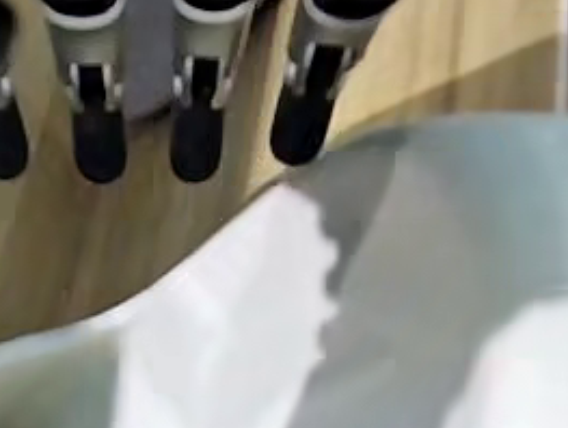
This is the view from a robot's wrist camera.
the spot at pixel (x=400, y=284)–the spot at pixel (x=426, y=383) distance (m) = 0.019
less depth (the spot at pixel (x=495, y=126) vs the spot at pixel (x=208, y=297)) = spot at pixel (x=495, y=126)
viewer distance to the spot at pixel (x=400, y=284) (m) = 0.119
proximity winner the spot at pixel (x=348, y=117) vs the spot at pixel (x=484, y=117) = spot at pixel (x=484, y=117)
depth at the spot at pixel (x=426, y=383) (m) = 0.106
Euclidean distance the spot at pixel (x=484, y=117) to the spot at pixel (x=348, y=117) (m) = 0.106
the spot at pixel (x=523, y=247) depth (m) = 0.104
